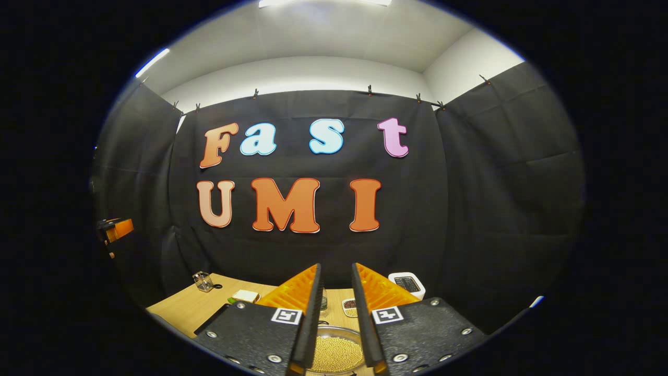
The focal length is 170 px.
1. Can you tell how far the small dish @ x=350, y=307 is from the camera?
519 mm
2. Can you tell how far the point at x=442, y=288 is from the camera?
678 mm
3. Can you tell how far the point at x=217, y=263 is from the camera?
732 mm
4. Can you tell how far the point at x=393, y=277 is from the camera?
556 mm
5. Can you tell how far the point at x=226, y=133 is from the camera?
791 mm
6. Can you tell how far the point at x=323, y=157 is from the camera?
810 mm
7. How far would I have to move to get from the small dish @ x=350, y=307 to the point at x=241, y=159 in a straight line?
960 mm
